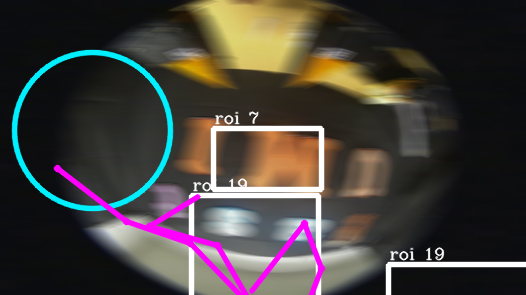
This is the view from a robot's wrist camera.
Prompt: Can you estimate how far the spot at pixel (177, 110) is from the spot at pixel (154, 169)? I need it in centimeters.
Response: 42.8 cm

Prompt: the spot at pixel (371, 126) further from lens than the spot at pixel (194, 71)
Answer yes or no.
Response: yes

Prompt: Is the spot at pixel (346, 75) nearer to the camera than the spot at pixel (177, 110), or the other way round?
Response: the spot at pixel (346, 75)

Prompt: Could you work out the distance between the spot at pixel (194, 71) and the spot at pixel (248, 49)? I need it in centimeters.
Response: 56.1 cm

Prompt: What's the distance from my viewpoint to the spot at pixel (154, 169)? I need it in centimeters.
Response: 57.4 cm

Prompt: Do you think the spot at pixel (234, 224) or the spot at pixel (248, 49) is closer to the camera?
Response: the spot at pixel (248, 49)

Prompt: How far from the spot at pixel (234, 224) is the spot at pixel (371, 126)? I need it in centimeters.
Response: 95.6 cm

